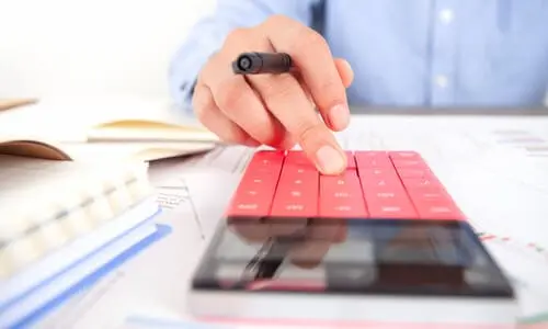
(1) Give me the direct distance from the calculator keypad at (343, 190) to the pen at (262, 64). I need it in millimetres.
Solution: Just about 100 mm.
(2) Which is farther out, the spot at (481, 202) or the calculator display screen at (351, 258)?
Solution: The spot at (481, 202) sits farther back.
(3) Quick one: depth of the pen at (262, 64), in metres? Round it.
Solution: Around 0.56 m.
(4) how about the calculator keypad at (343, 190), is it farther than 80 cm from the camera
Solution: no
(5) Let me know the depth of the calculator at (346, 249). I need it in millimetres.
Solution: About 412 mm from the camera.
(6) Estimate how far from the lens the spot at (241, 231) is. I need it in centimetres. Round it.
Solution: Roughly 43 cm from the viewpoint.
